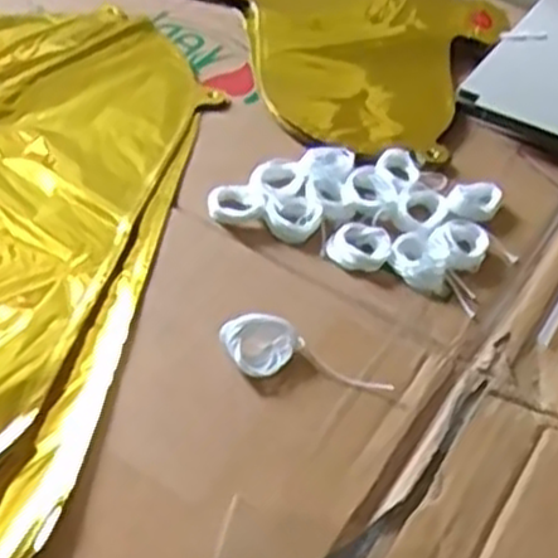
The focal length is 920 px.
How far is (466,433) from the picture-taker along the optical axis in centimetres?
39.3

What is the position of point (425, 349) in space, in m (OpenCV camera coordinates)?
(0.067, 0.032, 0.424)

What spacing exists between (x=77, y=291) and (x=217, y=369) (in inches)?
3.01

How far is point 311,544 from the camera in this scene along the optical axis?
1.148 ft

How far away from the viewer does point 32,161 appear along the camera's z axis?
0.476 meters

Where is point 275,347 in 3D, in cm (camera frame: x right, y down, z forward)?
(-0.2, 3.0, 40.4)

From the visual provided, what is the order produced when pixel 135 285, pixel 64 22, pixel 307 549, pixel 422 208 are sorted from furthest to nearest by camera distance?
pixel 64 22, pixel 422 208, pixel 135 285, pixel 307 549

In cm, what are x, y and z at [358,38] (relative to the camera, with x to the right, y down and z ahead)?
(5.5, -16.7, 64.1)

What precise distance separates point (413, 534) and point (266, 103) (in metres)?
0.289

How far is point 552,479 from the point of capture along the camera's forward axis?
37.9 cm

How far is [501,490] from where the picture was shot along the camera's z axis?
14.75 inches

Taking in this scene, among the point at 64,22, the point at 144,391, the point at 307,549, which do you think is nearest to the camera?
the point at 307,549

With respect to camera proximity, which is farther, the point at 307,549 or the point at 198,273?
the point at 198,273

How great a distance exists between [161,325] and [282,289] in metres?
0.062

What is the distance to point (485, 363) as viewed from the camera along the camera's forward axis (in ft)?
1.383

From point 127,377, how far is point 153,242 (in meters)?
0.086

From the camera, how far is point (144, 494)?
0.353m

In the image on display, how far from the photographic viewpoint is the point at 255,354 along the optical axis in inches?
15.83

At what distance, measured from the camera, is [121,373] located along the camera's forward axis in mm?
392

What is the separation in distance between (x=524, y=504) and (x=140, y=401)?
16.1cm

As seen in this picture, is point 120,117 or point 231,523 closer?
point 231,523

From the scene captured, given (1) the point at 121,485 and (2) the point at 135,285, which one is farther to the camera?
(2) the point at 135,285

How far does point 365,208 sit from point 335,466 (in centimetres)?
15.3
